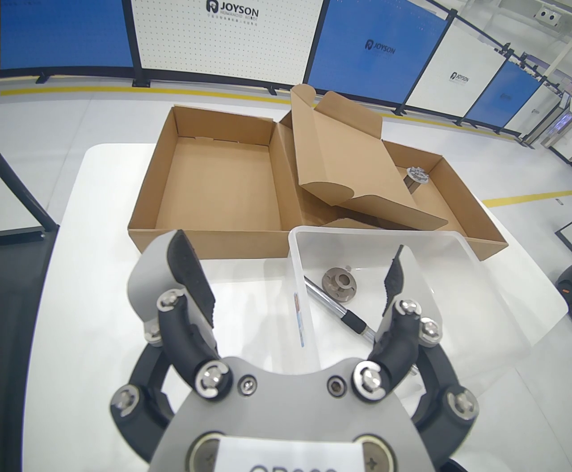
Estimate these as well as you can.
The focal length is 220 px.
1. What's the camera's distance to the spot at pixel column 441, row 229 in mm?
488 millimetres.
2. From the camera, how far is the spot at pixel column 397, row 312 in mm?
81 millimetres.
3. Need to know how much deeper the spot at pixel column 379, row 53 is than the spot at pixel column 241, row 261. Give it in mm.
1557 millimetres.
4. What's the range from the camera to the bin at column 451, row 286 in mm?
349 millimetres.
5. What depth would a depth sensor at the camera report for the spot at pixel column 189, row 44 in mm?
1551 millimetres.
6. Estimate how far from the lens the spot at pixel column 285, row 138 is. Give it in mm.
445 millimetres.
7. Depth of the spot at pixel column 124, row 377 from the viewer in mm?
241 millimetres.
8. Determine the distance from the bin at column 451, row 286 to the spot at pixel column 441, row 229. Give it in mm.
194 millimetres.
